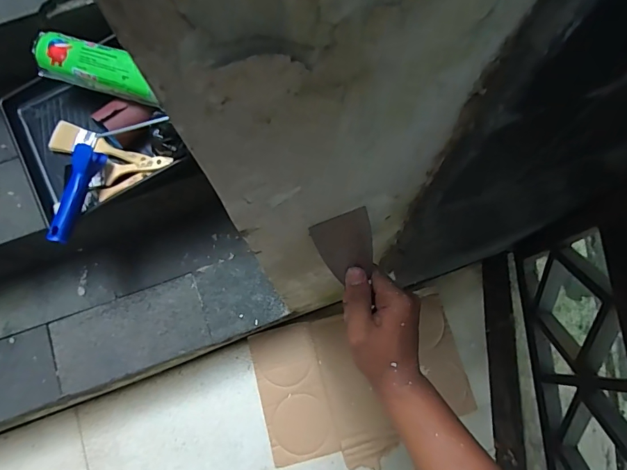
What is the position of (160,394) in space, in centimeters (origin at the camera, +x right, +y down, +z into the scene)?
(-35.7, 37.3, 96.1)

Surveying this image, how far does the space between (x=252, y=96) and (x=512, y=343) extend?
3.482ft

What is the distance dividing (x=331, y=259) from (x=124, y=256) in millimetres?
641

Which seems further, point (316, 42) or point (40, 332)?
point (40, 332)

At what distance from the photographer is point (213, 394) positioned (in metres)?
0.96

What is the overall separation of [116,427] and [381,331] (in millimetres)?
845

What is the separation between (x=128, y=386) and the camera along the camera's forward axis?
0.96 meters

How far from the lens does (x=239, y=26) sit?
0.12 metres

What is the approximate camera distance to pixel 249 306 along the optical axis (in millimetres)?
838

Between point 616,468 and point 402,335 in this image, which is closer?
point 402,335

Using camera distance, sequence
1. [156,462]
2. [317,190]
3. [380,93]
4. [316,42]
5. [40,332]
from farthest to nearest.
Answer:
[156,462] → [40,332] → [317,190] → [380,93] → [316,42]

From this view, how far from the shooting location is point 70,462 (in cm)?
92.3

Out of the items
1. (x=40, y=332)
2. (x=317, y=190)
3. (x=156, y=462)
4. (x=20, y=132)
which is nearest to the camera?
(x=317, y=190)

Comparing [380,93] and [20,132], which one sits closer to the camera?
[380,93]

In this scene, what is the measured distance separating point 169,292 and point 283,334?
293mm

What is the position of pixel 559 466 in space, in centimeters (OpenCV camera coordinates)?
(52.5, 49.4, 87.8)

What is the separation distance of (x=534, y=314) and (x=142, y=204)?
90.9 cm

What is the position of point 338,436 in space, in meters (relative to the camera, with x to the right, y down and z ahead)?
(0.058, 0.457, 0.935)

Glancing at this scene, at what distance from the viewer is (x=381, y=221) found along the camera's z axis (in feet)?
1.34

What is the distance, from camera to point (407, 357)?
1.272ft

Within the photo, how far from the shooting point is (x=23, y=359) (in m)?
0.81

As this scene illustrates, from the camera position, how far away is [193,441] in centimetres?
94.2

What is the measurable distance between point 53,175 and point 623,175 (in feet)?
3.02
